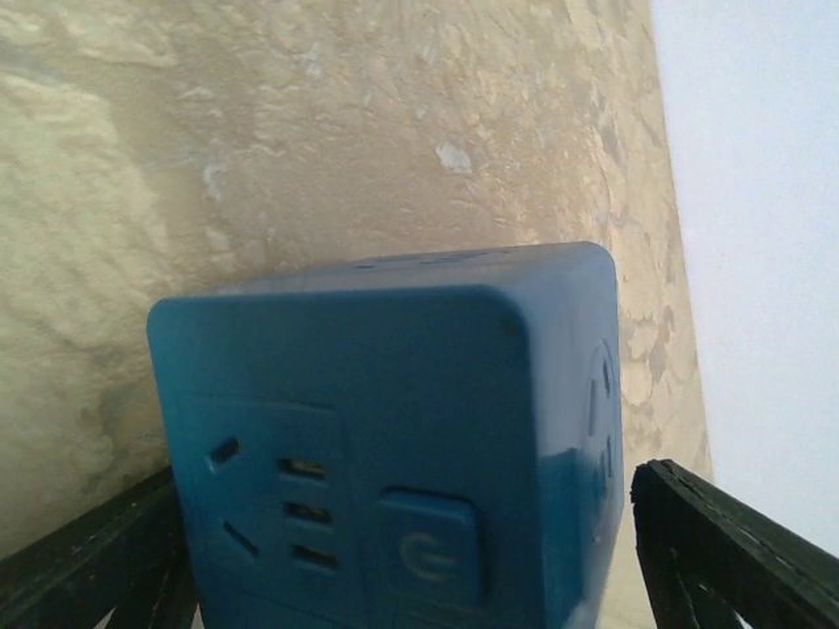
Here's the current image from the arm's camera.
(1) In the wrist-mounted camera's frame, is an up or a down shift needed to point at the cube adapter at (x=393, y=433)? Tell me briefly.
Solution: The answer is up.
